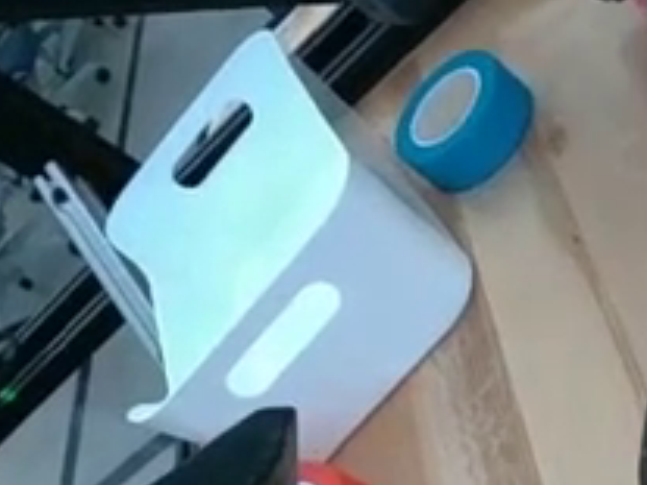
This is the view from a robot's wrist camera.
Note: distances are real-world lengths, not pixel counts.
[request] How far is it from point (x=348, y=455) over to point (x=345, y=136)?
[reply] 13.3 centimetres
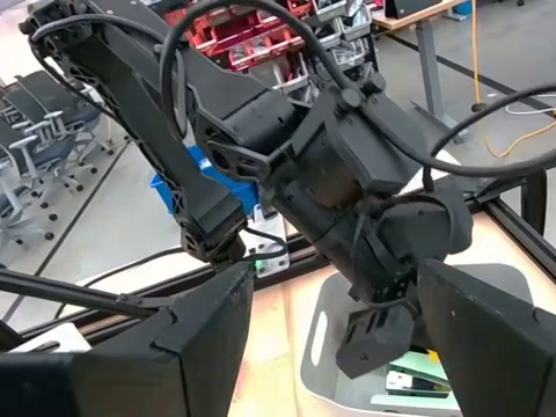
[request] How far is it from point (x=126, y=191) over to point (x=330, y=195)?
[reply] 340.5 centimetres
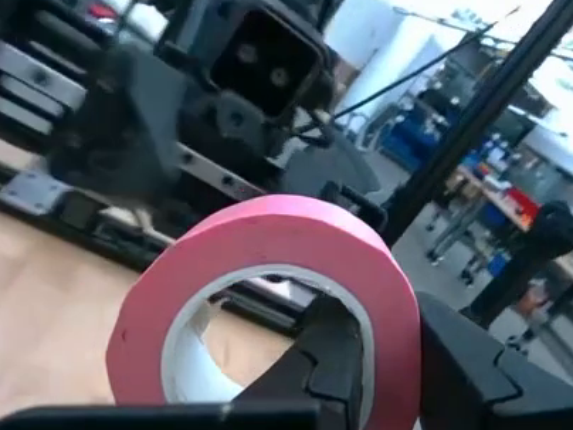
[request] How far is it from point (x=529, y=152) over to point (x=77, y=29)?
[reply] 583.9 centimetres
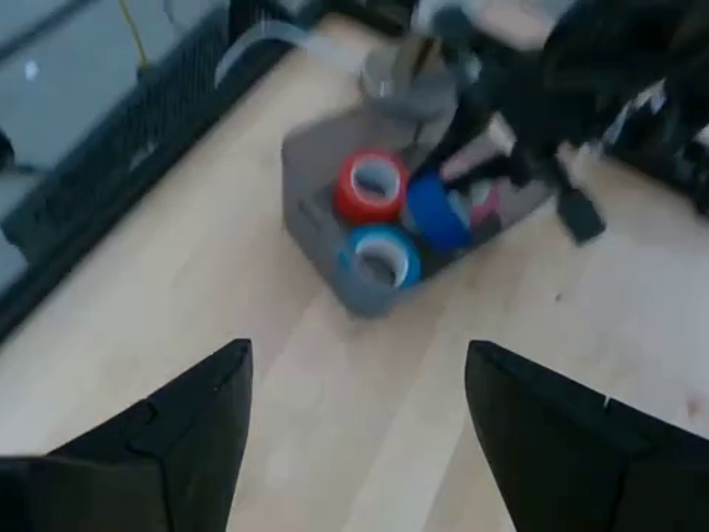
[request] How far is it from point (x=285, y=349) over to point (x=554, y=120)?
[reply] 23.4 centimetres
